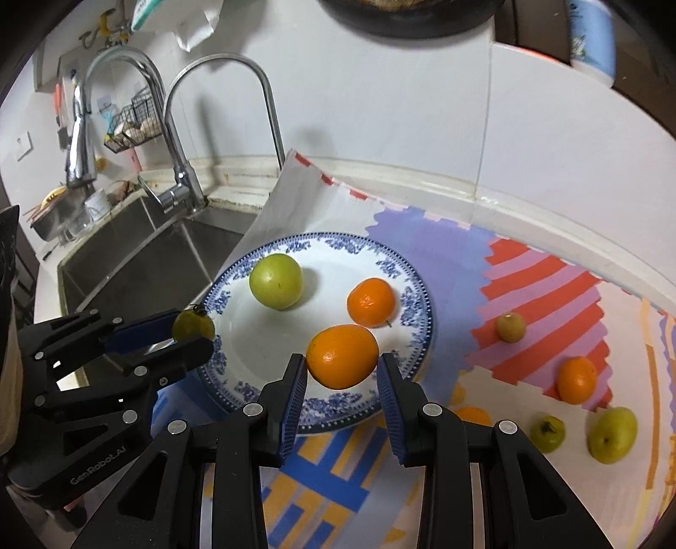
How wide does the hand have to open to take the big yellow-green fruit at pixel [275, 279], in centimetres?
approximately 4.8cm
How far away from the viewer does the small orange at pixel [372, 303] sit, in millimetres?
approximately 200mm
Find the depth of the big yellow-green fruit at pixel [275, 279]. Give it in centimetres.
approximately 21.4cm
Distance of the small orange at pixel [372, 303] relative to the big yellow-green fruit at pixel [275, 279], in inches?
approximately 3.2in
